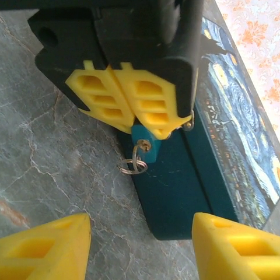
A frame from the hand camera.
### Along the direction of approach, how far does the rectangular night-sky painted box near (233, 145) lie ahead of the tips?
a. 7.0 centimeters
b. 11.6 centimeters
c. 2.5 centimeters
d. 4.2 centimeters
a. 7.0 centimeters

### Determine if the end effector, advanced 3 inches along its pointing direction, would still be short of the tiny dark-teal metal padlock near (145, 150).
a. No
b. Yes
a. No

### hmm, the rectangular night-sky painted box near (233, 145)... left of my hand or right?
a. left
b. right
b. right

